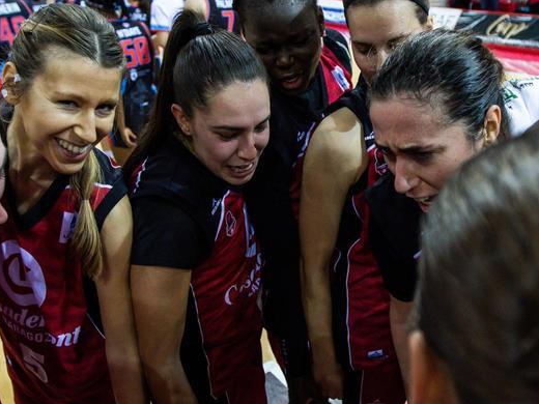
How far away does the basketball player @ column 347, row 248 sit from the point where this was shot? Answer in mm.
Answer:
about 1575 millimeters
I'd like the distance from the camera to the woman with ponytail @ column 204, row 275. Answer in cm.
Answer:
about 142 centimeters
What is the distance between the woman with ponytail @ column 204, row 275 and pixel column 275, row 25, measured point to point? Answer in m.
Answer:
about 0.65 meters
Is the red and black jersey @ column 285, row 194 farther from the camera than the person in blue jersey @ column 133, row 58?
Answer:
no
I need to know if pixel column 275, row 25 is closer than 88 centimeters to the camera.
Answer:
no
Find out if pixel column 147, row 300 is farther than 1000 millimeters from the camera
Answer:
yes
